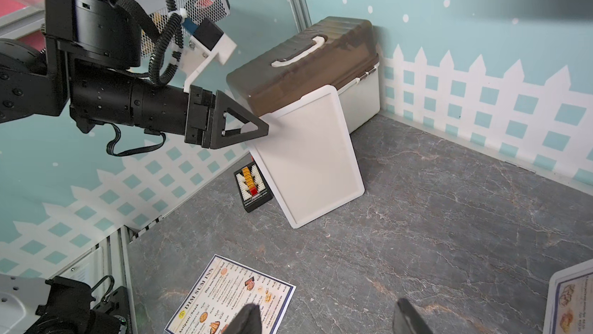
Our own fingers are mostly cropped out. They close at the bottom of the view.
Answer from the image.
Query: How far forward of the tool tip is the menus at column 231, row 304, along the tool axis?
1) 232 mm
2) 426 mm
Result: 1
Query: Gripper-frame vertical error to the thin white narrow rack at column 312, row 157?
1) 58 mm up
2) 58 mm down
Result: 2
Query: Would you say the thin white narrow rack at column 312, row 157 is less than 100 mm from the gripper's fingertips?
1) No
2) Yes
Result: 1
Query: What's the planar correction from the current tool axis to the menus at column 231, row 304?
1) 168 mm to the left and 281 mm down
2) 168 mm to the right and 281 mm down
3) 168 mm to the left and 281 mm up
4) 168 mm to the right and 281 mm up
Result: 1
